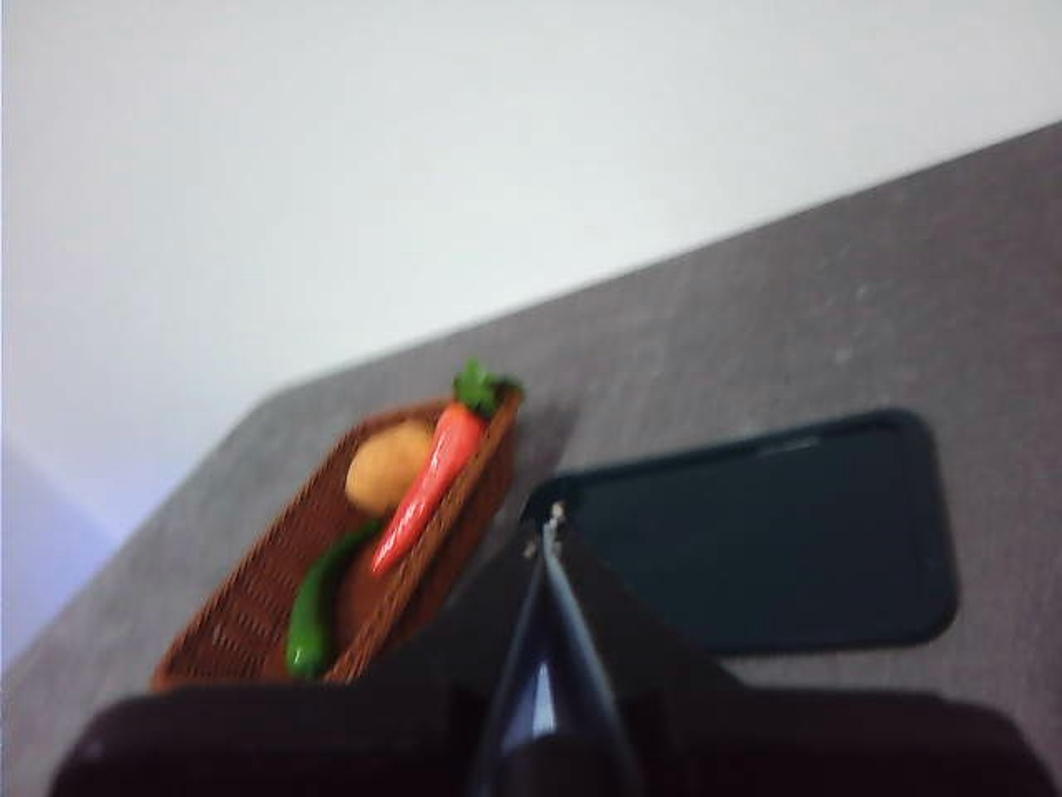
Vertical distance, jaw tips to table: 0.24 m
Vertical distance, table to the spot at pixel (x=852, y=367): 0.00 m
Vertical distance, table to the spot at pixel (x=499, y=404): 0.06 m
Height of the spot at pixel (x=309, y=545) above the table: 0.04 m
